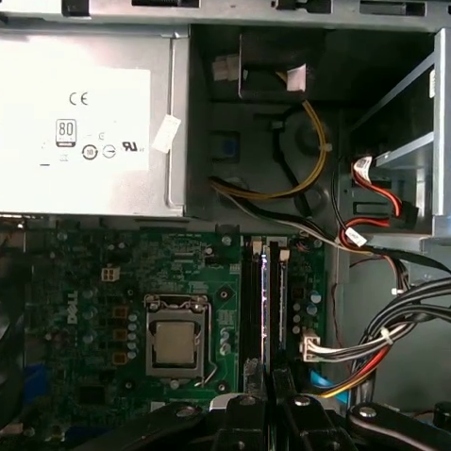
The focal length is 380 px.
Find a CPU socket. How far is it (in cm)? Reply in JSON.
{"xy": [176, 318], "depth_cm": 29.4}
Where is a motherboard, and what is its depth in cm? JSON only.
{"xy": [133, 311], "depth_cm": 29.7}
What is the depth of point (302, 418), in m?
0.096
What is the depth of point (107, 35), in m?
0.157
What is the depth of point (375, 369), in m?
0.252
